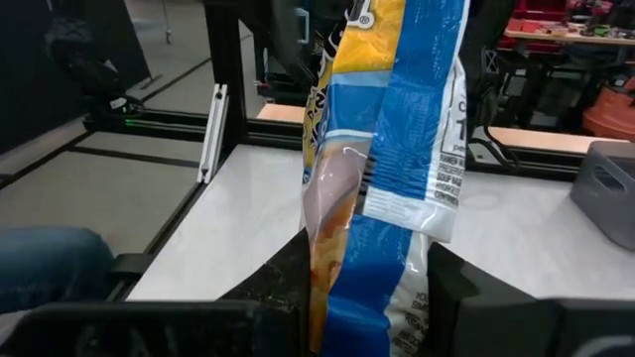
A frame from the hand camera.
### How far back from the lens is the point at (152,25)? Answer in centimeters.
Relative to the camera, the point at (152,25) sits at a depth of 422.0 cm.

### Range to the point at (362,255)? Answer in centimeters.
The distance from the camera to the point at (362,255) is 7.2 cm.

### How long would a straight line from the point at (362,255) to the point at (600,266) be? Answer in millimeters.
The segment joining the point at (362,255) and the point at (600,266) has a length of 432 mm.

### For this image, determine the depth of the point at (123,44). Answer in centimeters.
The distance between the lens and the point at (123,44) is 274.5 cm.

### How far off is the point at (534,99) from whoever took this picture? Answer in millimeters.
The distance from the camera to the point at (534,99) is 2496 mm.

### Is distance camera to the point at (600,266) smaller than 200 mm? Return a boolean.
false

